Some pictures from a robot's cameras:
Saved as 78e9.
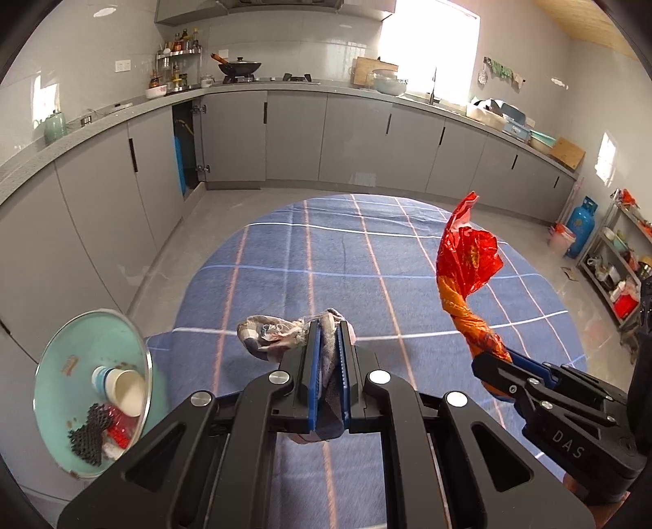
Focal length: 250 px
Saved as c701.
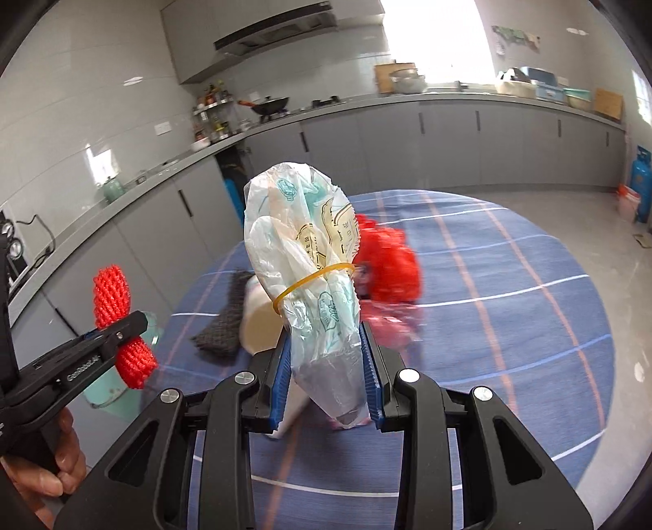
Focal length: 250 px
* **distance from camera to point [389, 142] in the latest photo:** 149.8 centimeters
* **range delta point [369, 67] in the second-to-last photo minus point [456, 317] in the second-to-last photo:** 134.9 centimeters
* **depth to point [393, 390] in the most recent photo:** 7.3 centimeters
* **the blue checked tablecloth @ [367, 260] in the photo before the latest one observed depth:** 34.0 centimeters
